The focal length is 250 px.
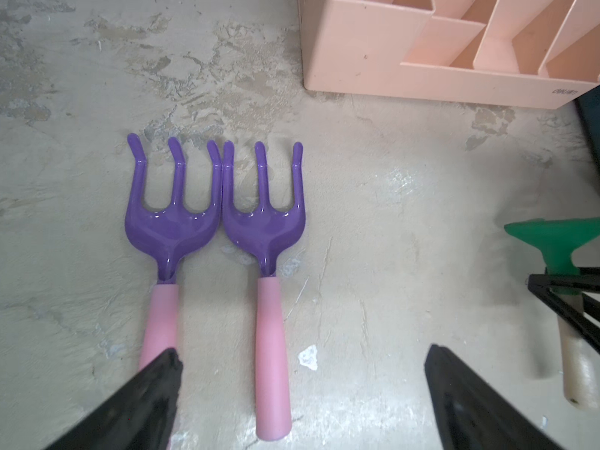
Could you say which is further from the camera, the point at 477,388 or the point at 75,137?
the point at 75,137

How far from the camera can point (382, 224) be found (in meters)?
0.24

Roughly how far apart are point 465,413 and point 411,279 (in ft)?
0.55

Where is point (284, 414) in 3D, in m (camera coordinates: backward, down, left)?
(-0.178, 0.123, 0.011)

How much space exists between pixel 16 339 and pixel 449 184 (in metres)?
0.38

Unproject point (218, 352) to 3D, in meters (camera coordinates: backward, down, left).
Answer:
(-0.199, 0.092, 0.063)

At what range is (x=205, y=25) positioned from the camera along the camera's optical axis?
0.26 m

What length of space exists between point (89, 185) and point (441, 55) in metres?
0.34

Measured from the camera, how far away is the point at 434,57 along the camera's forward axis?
243 mm

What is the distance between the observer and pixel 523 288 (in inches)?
9.69

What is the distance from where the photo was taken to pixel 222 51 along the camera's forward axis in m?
0.26

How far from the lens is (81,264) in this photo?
0.655 feet

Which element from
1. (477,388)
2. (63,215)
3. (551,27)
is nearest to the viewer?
(477,388)

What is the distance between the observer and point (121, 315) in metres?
0.20

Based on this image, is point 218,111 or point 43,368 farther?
point 218,111

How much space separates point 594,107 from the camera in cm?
28.8

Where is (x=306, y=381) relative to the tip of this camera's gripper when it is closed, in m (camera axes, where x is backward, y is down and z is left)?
(-0.107, 0.068, -0.002)

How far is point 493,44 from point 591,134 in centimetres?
16.9

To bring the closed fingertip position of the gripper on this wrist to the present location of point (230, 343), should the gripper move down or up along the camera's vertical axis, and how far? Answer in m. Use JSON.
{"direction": "down", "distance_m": 0.038}

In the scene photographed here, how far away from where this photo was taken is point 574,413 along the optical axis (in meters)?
0.23

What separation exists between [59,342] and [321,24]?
290 mm

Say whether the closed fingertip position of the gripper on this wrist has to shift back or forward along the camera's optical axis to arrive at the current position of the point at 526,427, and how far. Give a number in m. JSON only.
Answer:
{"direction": "back", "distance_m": 0.037}

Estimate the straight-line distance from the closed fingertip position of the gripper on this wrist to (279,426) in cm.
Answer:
11.3

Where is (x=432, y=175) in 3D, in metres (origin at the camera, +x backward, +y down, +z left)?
(-0.260, -0.049, -0.140)

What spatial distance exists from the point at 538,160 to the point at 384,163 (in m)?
0.20

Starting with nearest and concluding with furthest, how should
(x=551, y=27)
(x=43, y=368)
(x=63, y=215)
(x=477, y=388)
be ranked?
1. (x=477, y=388)
2. (x=43, y=368)
3. (x=63, y=215)
4. (x=551, y=27)

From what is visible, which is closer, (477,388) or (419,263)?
(477,388)
